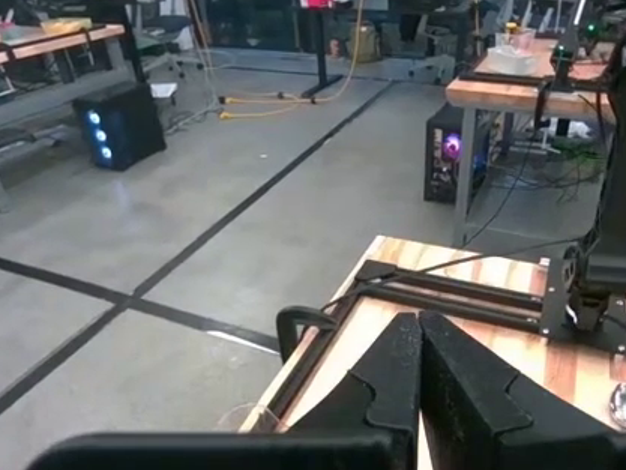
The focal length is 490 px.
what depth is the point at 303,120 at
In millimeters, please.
About 4426 mm
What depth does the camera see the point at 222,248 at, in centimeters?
About 274.4 cm
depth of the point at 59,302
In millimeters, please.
About 2490 mm
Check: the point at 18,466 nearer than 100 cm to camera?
No
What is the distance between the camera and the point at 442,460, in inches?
About 3.2 in
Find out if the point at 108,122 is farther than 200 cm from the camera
Yes
